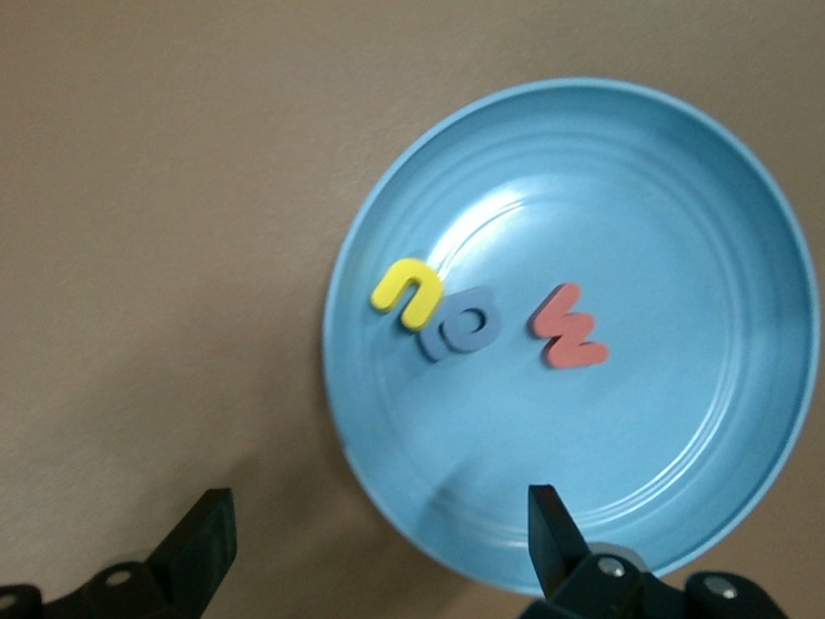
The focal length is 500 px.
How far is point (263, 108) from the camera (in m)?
0.193
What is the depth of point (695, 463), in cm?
21.3
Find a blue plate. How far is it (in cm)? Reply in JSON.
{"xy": [602, 186], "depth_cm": 20.6}
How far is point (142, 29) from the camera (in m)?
0.185
